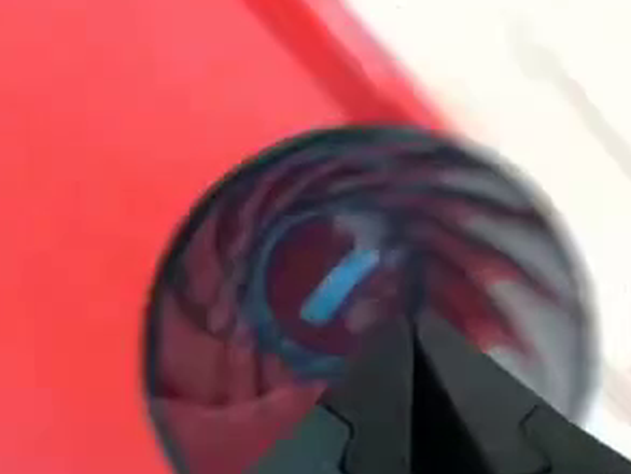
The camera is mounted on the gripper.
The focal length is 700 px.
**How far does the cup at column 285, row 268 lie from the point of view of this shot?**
16.9cm

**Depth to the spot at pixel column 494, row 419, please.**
7.0cm

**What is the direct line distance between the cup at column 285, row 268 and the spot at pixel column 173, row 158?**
9.5cm

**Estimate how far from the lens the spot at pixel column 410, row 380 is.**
8.0cm

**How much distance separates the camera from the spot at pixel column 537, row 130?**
25.3cm

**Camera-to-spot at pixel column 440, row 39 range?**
25.1cm

